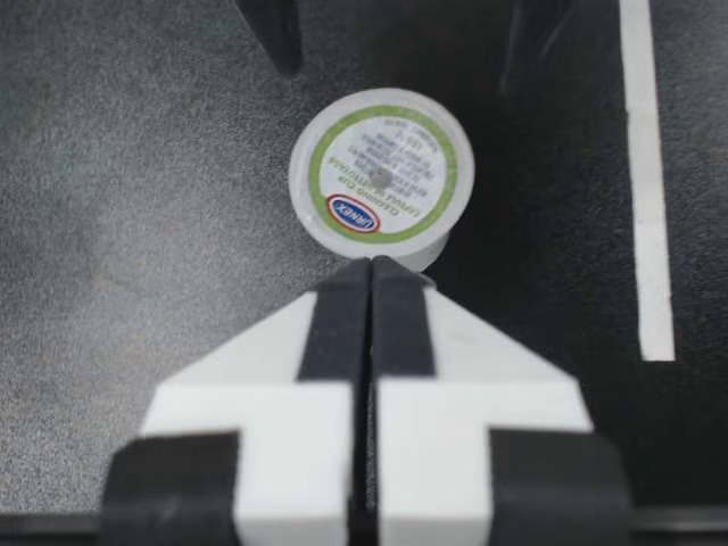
depth at the spot at column 499, row 54 (cm) = 24.0
Euclidean the spot at column 44, row 369–the spot at column 499, row 54 (cm) = 18.1
depth diff the spot at column 44, row 369 - the spot at column 437, row 239 (cm) = 4.8
distance the spot at column 394, row 127 to the spot at column 437, row 239 (cm) = 3.3
more distant of the spot at column 394, row 127 / the spot at column 211, row 523 = spot at column 394, row 127
far object the spot at column 702, row 424 vs the spot at column 180, row 274 = spot at column 180, row 274
